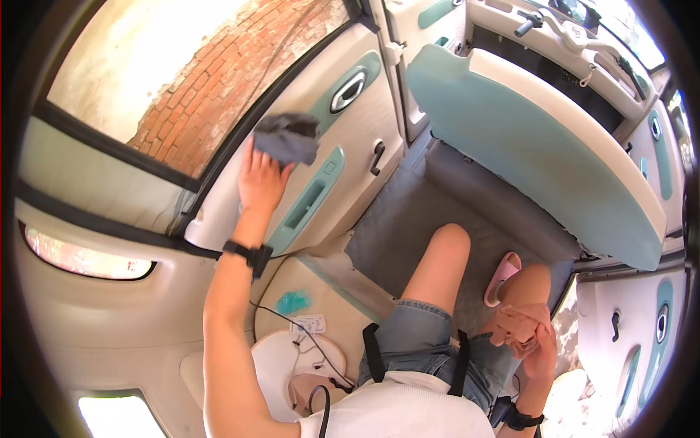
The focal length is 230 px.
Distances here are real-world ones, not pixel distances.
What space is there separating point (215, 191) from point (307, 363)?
20.90 inches

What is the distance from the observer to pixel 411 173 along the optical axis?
102.5cm

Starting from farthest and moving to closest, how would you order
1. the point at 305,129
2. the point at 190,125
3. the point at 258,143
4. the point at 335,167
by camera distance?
1. the point at 190,125
2. the point at 335,167
3. the point at 305,129
4. the point at 258,143

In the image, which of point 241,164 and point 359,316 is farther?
point 359,316

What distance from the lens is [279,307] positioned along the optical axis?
1.908ft

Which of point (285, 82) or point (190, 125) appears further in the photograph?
point (190, 125)

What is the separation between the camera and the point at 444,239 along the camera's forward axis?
1.624ft

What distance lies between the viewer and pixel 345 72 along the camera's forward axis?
0.42 metres

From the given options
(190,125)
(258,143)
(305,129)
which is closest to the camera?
(258,143)

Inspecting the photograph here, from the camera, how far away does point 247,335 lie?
2.128 ft

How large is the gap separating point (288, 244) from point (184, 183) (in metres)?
0.30

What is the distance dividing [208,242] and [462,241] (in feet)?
1.83

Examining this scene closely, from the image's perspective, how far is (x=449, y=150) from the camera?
759mm

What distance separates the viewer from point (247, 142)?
0.34 m

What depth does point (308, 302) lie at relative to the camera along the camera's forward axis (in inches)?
23.66

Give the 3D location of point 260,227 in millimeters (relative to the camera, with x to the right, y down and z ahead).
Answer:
(-169, 20, 366)

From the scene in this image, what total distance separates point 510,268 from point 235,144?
1.00 metres

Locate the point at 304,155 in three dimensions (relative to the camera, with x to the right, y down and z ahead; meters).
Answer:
(-0.098, -0.112, 0.398)

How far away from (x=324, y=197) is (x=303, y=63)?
1.047 feet

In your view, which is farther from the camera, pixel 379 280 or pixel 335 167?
pixel 379 280

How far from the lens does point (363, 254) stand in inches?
39.59

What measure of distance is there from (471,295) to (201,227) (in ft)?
3.14

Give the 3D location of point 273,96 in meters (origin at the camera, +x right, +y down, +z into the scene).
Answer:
(-0.156, -0.222, 0.354)
